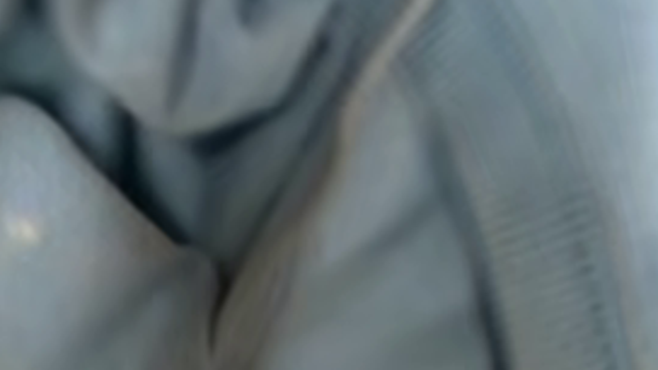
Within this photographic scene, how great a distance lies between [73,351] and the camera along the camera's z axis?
158 mm

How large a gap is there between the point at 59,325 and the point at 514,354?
0.294 ft

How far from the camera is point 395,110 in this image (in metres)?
0.148

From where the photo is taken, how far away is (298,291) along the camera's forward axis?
6.00 inches

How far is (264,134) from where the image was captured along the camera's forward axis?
0.497ft

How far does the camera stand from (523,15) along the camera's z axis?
14.5cm

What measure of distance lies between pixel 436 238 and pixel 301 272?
0.025 meters

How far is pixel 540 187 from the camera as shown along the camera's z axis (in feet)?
0.487

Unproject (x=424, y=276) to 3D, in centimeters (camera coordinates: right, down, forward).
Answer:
(1.7, 1.7, 15.2)

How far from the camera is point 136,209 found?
0.510 feet

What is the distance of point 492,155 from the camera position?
0.488 feet

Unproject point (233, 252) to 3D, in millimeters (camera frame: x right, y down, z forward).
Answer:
(-19, 13, 154)

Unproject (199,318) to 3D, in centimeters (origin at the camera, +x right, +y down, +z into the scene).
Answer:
(-2.6, 2.7, 15.6)

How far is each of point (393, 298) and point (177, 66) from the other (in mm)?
60

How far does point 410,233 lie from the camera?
151 millimetres

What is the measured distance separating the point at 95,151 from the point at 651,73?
99 mm

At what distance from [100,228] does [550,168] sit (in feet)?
0.277

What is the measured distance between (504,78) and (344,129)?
0.093 ft
